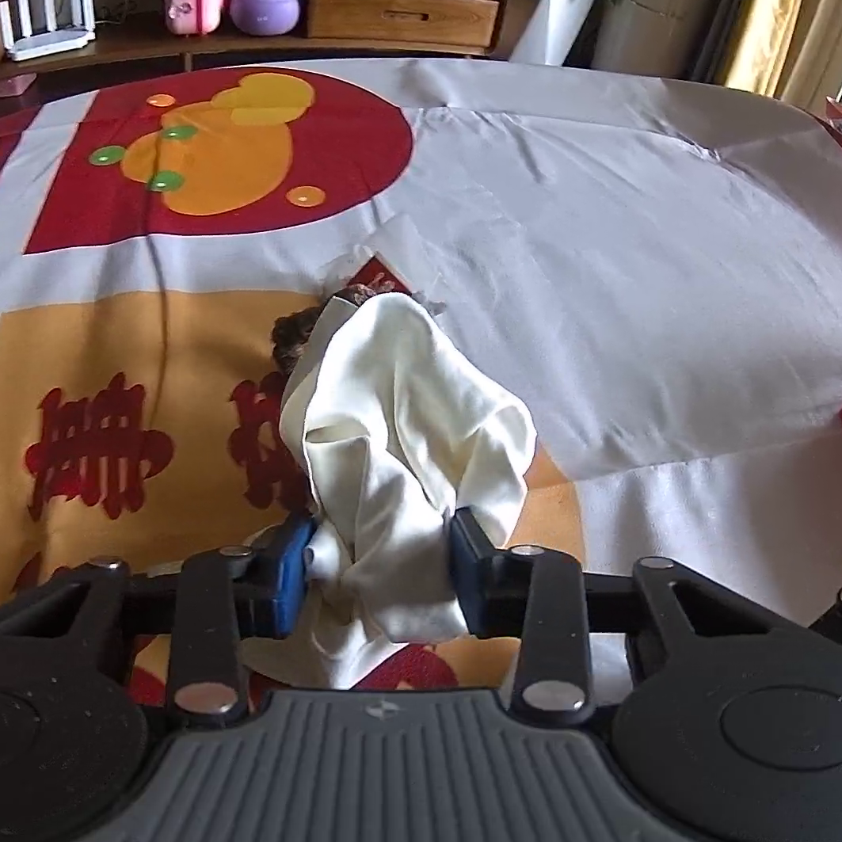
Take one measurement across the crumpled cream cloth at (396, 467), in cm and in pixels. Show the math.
Physical span ≈ 9.0 cm
Edges: (378, 664), (413, 299)
Span in pixels = √((413 - 378)² + (664 - 299)²) = 367 px
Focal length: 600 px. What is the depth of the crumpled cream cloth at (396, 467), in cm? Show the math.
Distance = focal length × physical span / span in pixels = 600 × 9.0 / 367 = 14.7 cm
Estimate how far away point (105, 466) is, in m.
0.169
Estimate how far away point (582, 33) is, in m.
1.484
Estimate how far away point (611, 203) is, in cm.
31.4
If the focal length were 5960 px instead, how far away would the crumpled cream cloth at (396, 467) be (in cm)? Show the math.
Distance = focal length × physical span / span in pixels = 5960 × 9.0 / 367 = 146.2 cm
